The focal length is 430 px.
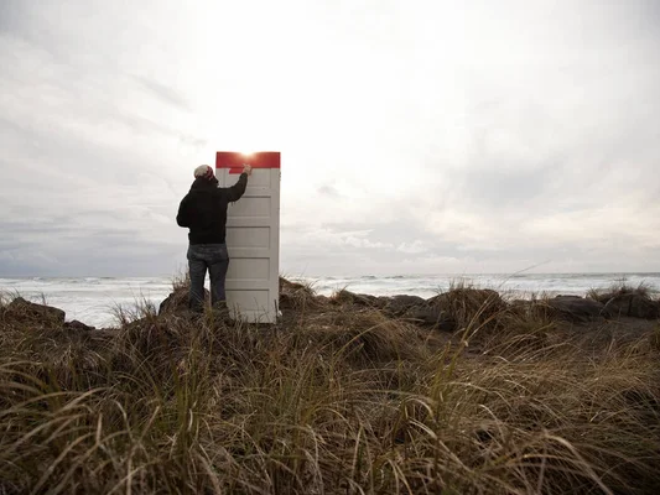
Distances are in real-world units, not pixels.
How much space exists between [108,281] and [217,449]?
1096 inches

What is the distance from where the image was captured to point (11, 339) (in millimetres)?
4660

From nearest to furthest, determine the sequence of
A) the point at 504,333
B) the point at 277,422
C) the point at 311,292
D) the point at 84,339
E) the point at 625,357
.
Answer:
1. the point at 277,422
2. the point at 625,357
3. the point at 84,339
4. the point at 504,333
5. the point at 311,292

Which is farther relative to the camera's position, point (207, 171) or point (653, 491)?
point (207, 171)

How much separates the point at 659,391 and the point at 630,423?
1.11 metres

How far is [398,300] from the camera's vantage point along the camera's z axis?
778cm

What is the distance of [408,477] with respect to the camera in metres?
2.07

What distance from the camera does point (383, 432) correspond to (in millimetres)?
2662

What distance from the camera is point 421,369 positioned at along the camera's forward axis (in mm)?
4167

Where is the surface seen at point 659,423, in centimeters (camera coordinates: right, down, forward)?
(222, 119, 291)

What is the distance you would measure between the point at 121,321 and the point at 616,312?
881cm

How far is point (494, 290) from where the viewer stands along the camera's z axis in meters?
7.87

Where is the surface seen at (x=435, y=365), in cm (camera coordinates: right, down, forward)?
(93, 105, 381)

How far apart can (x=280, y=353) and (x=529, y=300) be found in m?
6.15

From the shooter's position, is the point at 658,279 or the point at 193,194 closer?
the point at 193,194

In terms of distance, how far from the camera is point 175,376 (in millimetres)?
2053

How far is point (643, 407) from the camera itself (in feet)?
11.4

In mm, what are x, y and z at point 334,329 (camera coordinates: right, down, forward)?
(59, 1009, 5281)

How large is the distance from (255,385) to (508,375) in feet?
6.11

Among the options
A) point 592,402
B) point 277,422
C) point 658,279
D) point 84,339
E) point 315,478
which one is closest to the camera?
point 315,478

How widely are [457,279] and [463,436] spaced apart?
6.66m

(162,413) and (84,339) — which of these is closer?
(162,413)

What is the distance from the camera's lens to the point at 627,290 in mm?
9860
